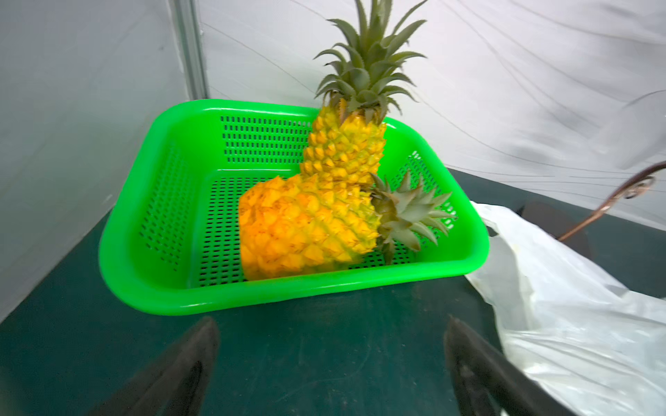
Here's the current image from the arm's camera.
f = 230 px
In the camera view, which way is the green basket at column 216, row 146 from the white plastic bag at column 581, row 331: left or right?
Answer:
Left.
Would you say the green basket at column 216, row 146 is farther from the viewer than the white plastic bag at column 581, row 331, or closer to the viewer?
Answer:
Farther.
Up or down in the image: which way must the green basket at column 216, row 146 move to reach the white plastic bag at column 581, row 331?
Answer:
Down.
